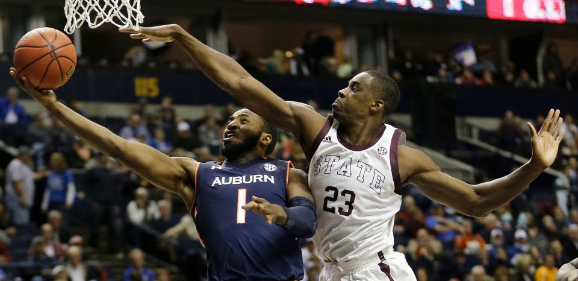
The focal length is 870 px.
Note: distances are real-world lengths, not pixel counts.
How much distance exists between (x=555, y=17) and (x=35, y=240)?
12.2m

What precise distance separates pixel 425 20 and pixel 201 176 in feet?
54.3

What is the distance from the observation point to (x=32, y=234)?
11.7 meters

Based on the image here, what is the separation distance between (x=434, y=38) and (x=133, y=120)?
10.7 metres

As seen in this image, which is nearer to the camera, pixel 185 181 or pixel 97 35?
pixel 185 181

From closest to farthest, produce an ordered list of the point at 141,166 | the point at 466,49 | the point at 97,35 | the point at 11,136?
the point at 141,166 → the point at 11,136 → the point at 97,35 → the point at 466,49

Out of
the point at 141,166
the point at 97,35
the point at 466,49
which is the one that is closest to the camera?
the point at 141,166

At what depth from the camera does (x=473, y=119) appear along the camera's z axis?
70.0 ft

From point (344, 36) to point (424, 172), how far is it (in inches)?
624

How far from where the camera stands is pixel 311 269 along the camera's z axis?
37.8ft

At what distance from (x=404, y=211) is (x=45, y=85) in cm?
1028

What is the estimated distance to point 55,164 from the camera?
12.3 meters

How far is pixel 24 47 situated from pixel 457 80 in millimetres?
16884

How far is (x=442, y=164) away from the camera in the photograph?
18.9 m

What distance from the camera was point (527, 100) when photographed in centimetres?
2133

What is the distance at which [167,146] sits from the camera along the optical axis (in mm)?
14125

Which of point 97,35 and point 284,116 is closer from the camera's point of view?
point 284,116

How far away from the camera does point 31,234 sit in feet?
38.4

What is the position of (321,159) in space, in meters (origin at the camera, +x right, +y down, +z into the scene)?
(0.19, 0.11, 5.13)

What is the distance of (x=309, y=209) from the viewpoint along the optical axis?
16.1 feet

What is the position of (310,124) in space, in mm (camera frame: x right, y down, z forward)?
(128, -95, 5191)

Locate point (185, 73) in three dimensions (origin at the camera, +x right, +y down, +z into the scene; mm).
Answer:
(-2172, -1400, 18250)

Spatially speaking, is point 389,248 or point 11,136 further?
point 11,136
